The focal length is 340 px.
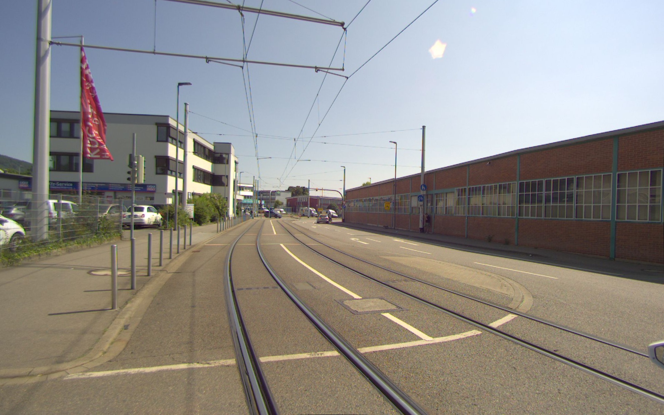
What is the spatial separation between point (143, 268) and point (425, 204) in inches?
1018

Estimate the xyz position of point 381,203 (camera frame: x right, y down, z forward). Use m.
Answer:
(5.79, -0.76, 42.19)

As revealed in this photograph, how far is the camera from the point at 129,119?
36.9 meters

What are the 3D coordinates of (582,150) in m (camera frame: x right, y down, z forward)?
(11.50, -2.64, 15.81)

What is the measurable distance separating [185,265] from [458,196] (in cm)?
2094

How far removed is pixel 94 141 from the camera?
13600mm

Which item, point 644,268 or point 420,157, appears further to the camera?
point 420,157

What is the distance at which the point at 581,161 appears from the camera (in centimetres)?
1579

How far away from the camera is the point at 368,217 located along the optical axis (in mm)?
47805

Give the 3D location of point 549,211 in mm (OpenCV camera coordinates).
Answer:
(11369, 68, 17980)

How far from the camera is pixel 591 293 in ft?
23.2

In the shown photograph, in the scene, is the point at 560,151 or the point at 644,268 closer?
the point at 644,268

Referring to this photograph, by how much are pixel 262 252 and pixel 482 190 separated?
690 inches

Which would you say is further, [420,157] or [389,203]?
[389,203]

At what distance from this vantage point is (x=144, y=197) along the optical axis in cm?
3748

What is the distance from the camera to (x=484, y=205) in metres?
23.3

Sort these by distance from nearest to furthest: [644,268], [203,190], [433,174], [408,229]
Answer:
1. [644,268]
2. [433,174]
3. [408,229]
4. [203,190]

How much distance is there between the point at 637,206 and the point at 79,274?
62.3 ft

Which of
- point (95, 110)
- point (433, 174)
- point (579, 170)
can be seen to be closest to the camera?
point (95, 110)

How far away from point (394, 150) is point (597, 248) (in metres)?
24.0

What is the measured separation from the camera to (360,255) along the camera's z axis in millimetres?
11621

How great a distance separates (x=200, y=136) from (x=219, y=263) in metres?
44.0

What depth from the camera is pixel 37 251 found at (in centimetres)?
849
